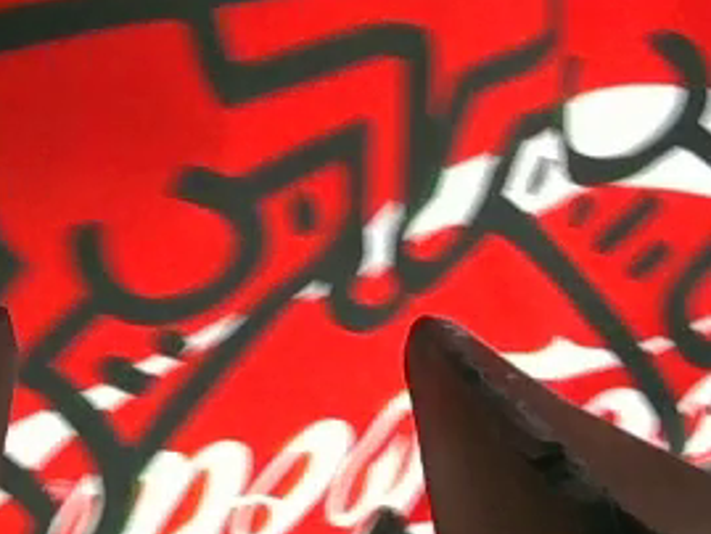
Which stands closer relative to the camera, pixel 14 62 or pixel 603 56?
pixel 14 62

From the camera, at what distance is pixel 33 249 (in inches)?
7.49

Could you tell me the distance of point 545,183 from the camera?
0.24 m

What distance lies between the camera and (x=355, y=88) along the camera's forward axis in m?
0.20

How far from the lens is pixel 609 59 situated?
0.801 ft

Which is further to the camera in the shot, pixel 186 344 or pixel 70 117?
pixel 186 344

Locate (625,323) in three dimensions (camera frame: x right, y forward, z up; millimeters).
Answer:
(68, 276, -14)

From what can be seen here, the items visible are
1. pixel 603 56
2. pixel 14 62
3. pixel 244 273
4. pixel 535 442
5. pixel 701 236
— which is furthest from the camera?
pixel 701 236

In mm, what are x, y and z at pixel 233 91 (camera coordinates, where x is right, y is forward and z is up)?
(-23, 190, 33)

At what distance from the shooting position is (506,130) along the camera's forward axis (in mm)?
228

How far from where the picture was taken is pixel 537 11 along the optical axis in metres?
0.22

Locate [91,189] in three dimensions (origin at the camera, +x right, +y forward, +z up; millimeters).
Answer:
(-49, 186, 14)

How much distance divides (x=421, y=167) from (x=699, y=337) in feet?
0.33

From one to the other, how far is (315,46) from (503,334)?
0.10 m

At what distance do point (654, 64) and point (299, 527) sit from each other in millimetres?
139

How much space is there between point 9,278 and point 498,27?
0.361 feet

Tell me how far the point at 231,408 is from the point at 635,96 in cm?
12.0

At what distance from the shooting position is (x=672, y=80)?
0.819 feet

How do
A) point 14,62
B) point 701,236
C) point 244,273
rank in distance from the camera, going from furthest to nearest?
point 701,236 > point 244,273 > point 14,62

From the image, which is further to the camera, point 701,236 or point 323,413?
point 701,236

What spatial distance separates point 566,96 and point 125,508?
13.8cm

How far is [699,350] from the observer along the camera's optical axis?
28.2cm

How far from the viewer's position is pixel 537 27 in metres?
0.22
